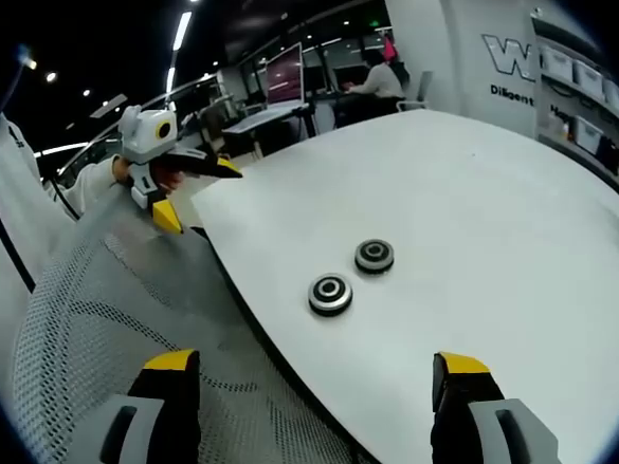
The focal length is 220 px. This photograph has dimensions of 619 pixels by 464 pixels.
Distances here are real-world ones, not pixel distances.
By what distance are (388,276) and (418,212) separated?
12.8cm

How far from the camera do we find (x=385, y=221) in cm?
29.6

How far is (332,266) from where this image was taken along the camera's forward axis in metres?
0.253

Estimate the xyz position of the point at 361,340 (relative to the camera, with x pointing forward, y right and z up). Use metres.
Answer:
(0.176, 0.045, -0.096)

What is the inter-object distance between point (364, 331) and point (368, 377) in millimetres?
45

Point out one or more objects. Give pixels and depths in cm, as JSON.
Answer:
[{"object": "wheels", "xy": [331, 295], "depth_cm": 19.8}]

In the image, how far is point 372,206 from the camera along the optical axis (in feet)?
1.081

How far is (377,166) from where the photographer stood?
0.441 metres

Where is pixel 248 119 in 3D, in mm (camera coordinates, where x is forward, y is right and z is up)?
(806, -251, 459)

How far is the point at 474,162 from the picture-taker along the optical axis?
0.398 metres

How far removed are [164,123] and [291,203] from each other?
0.808 feet

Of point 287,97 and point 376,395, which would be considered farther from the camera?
point 287,97

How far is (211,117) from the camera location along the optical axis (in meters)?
3.215

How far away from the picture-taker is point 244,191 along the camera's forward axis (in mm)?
472

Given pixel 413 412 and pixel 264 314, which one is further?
pixel 264 314

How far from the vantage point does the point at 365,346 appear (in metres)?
0.171

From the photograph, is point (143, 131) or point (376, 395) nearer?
point (376, 395)

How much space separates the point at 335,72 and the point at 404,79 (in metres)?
1.520
